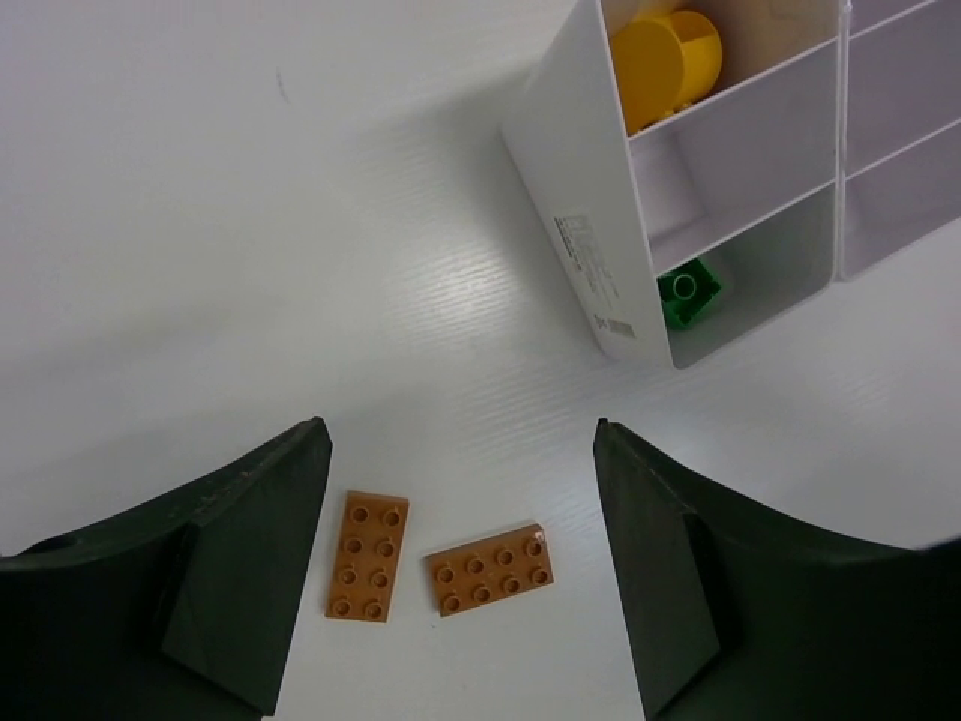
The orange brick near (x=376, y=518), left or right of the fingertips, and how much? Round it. left 2 inches
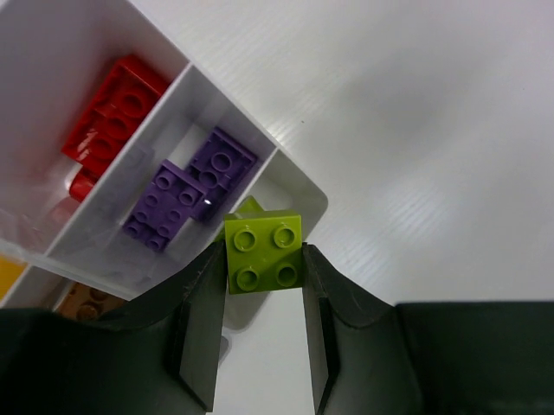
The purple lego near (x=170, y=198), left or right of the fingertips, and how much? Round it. left 2 inches
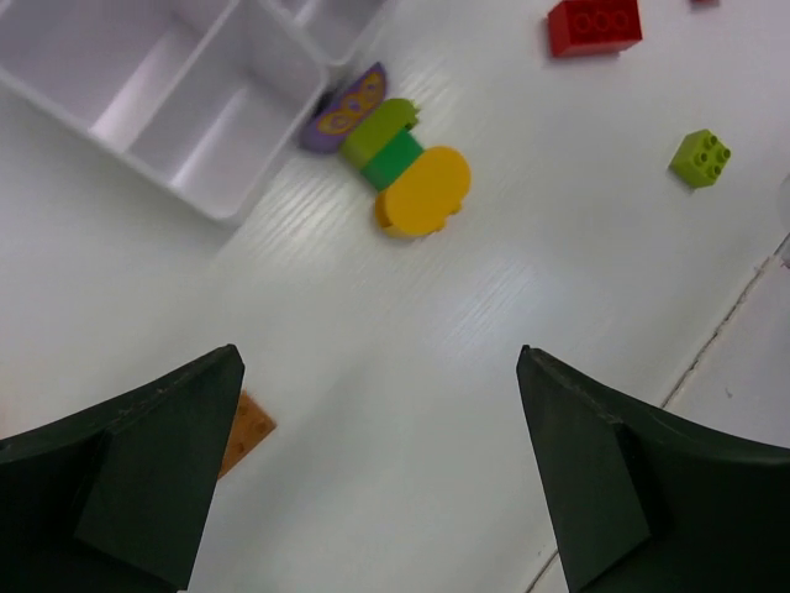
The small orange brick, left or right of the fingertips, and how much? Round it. left 3 inches
